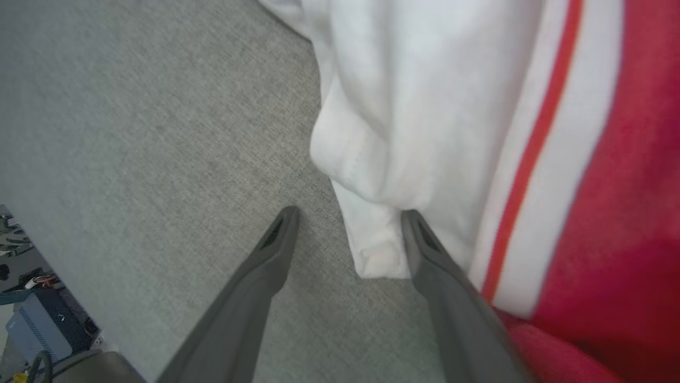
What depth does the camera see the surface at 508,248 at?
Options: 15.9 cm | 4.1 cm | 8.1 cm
8.1 cm
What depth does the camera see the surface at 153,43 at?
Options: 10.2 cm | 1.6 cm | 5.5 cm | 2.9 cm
10.2 cm
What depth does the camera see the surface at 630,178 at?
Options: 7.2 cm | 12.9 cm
7.2 cm
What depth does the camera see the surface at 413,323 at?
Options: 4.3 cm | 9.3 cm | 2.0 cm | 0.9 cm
9.3 cm
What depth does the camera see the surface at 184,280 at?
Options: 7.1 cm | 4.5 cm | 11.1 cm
11.1 cm
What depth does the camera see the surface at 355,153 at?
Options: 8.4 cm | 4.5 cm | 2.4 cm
8.4 cm
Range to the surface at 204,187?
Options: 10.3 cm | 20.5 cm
10.3 cm
